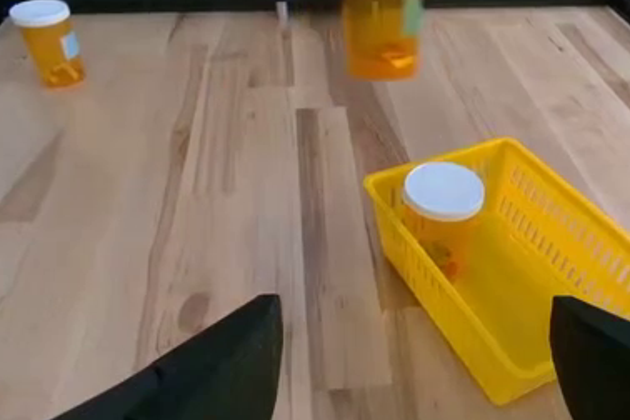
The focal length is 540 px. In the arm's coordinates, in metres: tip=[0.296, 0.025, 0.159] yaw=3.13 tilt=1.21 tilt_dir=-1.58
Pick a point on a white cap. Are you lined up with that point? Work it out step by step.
White cap: pixel (442, 185)
Where the gripper would land if lowered vertically: below the image
Error right in the image ~ 0.028 m
Error up in the image ~ 0.176 m
Image right, in the arm's axes = (cos(yaw), sin(yaw)) = (cos(3.13), sin(3.13)) = (-1.000, 0.012)
Image up, in the arm's axes = (-sin(yaw), cos(yaw)) = (-0.012, -1.000)
Move = error right * image right + error up * image up = 0.028 * (-1.000, 0.012) + 0.176 * (-0.012, -1.000) = (-0.030, -0.176) m
Goal = tip + move = (0.296, 0.025) + (-0.030, -0.176) = (0.266, -0.151) m
Distance to move = sqrt((-0.030)**2 + (-0.176)**2) = 0.179 m
Lined up (within 0.02 m)? 0.179 >= 0.02, so no
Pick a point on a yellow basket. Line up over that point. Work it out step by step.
Yellow basket: pixel (554, 249)
Where the gripper would land if lowered vertically: below the image
Error right in the image ~ 0.103 m
Error up in the image ~ 0.180 m
Image right, in the arm's axes = (cos(yaw), sin(yaw)) = (cos(3.13), sin(3.13)) = (-1.000, 0.012)
Image up, in the arm's axes = (-sin(yaw), cos(yaw)) = (-0.012, -1.000)
Move = error right * image right + error up * image up = 0.103 * (-1.000, 0.012) + 0.180 * (-0.012, -1.000) = (-0.105, -0.179) m
Goal = tip + move = (0.296, 0.025) + (-0.105, -0.179) = (0.191, -0.154) m
Distance to move = sqrt((-0.105)**2 + (-0.179)**2) = 0.208 m
Lined up already (within 0.02 m)? 0.208 >= 0.02, so no
